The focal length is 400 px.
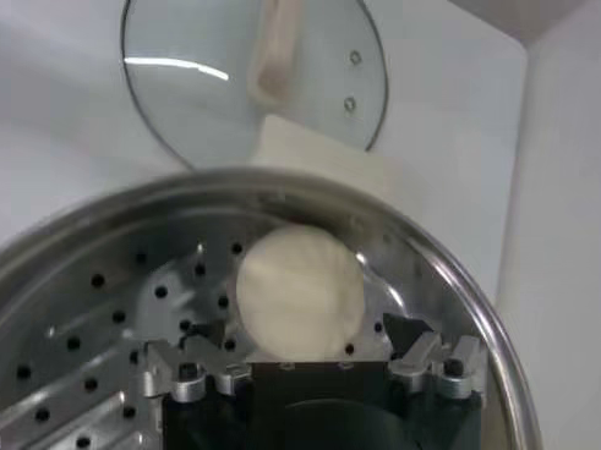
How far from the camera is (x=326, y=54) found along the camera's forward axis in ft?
1.477

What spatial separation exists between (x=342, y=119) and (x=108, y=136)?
23.7 cm

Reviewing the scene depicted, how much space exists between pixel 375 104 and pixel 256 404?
0.393 m

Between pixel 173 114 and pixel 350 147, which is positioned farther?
pixel 350 147

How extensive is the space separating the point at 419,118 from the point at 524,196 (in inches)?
6.79

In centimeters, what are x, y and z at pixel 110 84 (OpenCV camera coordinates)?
(-17.5, -12.9, 36.7)

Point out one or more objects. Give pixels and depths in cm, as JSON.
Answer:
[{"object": "perforated steel tray", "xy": [88, 324], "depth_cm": 20.8}, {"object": "smooth cream-white baozi", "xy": [299, 292], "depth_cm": 24.0}]

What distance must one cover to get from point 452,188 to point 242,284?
1.084 ft

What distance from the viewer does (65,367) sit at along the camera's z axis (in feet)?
0.662

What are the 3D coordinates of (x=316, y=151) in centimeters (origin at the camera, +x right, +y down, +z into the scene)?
(1.6, -7.6, 41.7)

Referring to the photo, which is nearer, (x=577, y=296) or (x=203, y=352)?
(x=203, y=352)

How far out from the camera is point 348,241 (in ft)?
0.824

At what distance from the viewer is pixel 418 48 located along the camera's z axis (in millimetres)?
495

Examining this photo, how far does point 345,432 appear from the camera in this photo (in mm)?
126

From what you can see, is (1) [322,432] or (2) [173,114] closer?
(1) [322,432]

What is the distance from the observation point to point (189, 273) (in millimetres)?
250

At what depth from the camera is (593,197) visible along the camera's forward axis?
1.440 feet

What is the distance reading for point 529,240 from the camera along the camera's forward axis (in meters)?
0.495
